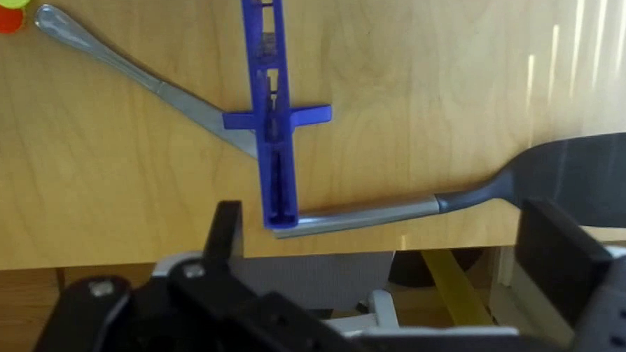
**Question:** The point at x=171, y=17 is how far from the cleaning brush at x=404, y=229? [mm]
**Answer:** I don't see a cleaning brush.

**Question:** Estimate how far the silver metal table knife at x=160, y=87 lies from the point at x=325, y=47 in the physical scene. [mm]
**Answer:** 156 mm

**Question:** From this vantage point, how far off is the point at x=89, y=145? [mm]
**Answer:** 481 mm

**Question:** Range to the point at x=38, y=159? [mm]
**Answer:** 483 mm

